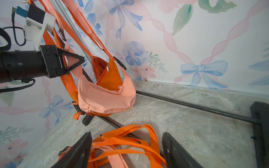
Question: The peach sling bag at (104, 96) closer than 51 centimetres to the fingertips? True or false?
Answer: true

